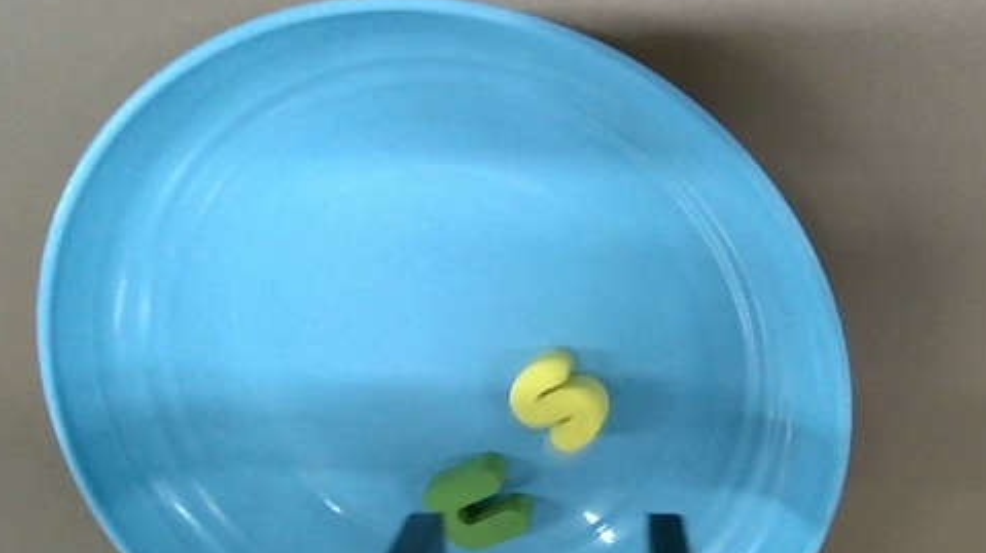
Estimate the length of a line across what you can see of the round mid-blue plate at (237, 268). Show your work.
Real size ~ 19.3 cm
Edges: (61, 196), (831, 522)
Size in pixels = sqrt((831 - 61)**2 + (522 - 196)**2) = 836 px
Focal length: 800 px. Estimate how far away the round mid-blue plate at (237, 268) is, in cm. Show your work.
Distance = focal length * real size / size in pixels = 800 * 19.3 / 836 = 18.5 cm
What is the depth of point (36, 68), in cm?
19.8
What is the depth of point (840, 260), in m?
0.20
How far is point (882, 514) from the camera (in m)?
0.22
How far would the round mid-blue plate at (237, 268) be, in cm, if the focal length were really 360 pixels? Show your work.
Distance = focal length * real size / size in pixels = 360 * 19.3 / 836 = 8.3 cm
